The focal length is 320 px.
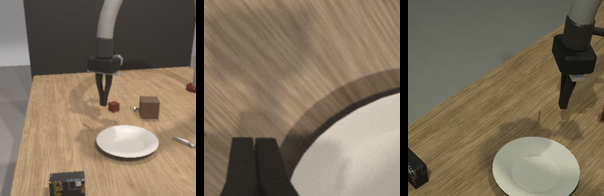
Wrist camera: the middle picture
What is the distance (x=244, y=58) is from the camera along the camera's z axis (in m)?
0.174

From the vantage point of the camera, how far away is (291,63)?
7.12 inches

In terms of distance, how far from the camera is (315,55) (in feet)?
0.595

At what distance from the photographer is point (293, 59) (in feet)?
0.590

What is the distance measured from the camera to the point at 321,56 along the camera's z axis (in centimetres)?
18.2

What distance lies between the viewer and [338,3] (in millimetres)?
170

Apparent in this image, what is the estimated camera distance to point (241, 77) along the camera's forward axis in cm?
17.9

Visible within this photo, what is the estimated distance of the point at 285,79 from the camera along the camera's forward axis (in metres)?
0.185
